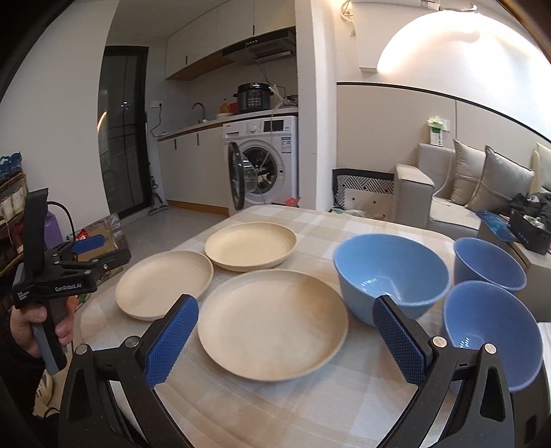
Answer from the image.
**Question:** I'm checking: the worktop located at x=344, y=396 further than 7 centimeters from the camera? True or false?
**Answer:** True.

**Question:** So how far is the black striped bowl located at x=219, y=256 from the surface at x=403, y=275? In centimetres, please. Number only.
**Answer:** Black striped bowl not visible.

